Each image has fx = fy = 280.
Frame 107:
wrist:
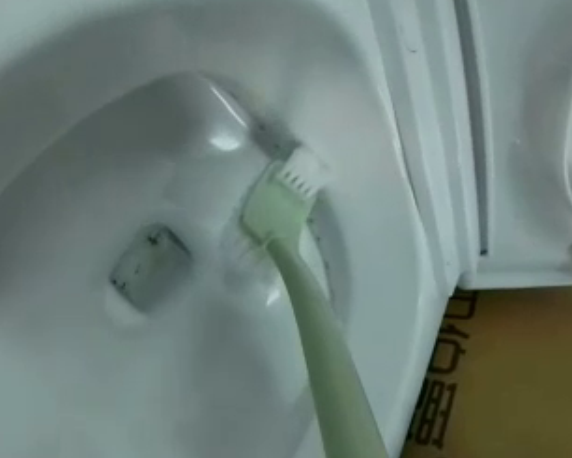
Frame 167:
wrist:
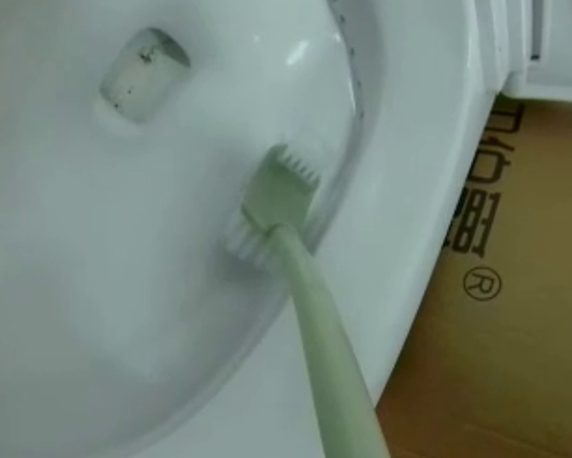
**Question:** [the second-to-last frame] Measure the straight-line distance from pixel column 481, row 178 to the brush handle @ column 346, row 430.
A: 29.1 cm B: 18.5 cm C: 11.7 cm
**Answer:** A

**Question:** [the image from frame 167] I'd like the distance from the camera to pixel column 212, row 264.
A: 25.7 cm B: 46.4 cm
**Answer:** A

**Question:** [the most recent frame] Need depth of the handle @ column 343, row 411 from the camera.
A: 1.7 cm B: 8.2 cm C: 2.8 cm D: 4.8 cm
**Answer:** B

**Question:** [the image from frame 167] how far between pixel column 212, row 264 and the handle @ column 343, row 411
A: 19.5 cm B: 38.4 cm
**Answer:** A

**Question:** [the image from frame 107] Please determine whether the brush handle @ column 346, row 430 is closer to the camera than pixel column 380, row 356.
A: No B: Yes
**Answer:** B

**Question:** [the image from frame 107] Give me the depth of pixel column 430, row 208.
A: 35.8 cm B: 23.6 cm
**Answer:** B

